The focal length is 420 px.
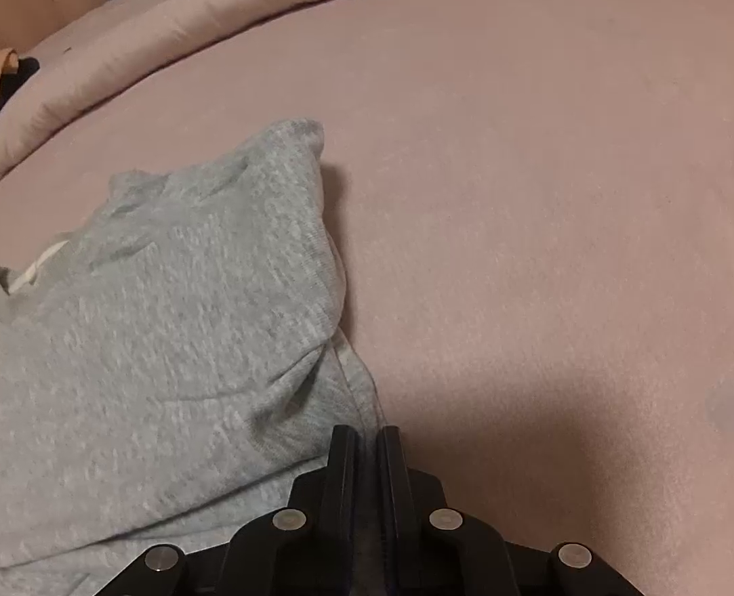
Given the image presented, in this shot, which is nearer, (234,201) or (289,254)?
(289,254)

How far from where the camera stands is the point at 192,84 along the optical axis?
1.075ft

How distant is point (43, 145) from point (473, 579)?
63.9 cm

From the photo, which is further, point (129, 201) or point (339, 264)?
point (129, 201)

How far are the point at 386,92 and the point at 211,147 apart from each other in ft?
0.38

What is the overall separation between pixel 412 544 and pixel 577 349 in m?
0.08

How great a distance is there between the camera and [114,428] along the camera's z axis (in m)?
0.13

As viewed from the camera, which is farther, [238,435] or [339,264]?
[339,264]

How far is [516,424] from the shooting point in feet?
0.36

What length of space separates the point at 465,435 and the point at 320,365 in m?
0.05

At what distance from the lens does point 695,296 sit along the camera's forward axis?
11.6cm

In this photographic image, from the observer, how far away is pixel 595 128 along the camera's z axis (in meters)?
0.18

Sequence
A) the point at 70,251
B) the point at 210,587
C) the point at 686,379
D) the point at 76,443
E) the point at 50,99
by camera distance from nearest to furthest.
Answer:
1. the point at 210,587
2. the point at 686,379
3. the point at 76,443
4. the point at 70,251
5. the point at 50,99

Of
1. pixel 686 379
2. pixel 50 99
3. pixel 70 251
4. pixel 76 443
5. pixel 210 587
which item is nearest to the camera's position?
pixel 210 587

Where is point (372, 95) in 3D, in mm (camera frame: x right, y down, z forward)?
(3, -122, 232)

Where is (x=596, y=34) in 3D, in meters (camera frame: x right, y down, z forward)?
(0.173, -0.208, 0.239)

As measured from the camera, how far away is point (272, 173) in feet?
0.51

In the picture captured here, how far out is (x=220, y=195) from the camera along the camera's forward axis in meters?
0.18

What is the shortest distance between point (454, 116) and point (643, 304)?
13.5 centimetres

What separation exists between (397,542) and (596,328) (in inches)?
3.65

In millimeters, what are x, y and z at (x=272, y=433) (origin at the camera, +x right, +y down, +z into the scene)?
(-29, 41, 120)

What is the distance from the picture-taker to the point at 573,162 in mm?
165

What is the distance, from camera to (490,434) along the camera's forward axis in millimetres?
111
